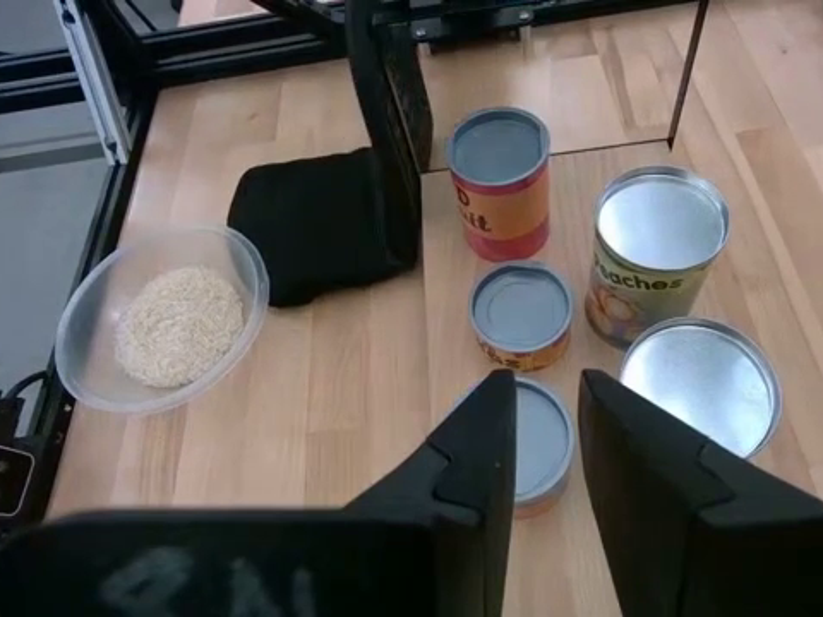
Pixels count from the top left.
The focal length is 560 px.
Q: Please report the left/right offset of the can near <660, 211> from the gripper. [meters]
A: right by 0.08
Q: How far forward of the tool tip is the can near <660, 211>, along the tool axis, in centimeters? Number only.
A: 19
